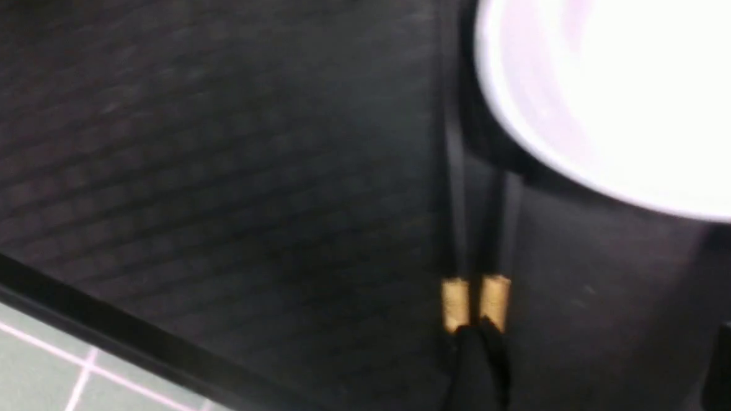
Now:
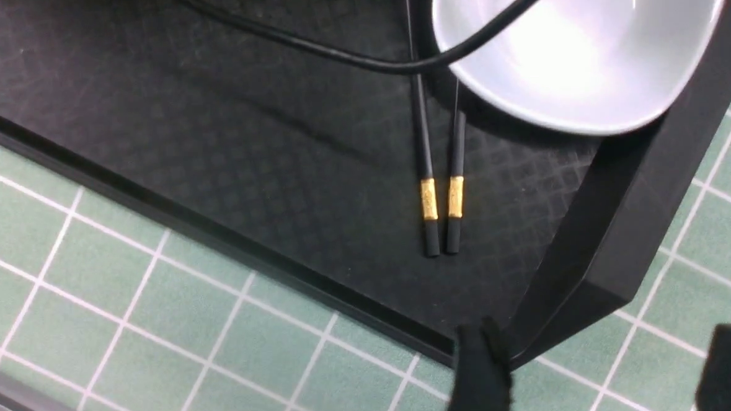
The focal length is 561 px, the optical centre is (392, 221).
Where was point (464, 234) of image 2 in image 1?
[504, 349]
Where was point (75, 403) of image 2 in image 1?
out of view
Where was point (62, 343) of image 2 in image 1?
out of view
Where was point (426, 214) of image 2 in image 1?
[447, 326]
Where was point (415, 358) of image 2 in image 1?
out of view
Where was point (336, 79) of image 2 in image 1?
[328, 130]
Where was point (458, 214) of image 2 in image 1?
[497, 326]
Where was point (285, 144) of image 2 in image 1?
[254, 221]
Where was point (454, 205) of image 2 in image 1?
[491, 314]
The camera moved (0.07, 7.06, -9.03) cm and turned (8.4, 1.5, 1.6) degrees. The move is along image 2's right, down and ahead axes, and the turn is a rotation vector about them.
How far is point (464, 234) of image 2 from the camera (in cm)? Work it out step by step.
Same point in image 1: (504, 349)
Lens distortion: small
Corrected for the turn = (504, 349) rotated by (-8.4, -1.5, -1.6) degrees = (498, 435)
Disparity in y = 435 - 234 = 201 px
Pixels from centre = 435 - 221 = 214 px
Depth = (focal length × move down - pixels from centre × move ahead) / disparity = (561 × 7.06 - 214 × (-9.03)) / 201 = (3960.66 - (-1932.42)) / 201 = 5893.08 / 201 = 29.3 cm
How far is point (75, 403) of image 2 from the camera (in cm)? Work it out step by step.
Same point in image 1: out of view, so can't triangulate
Depth ≈ 29.2 cm
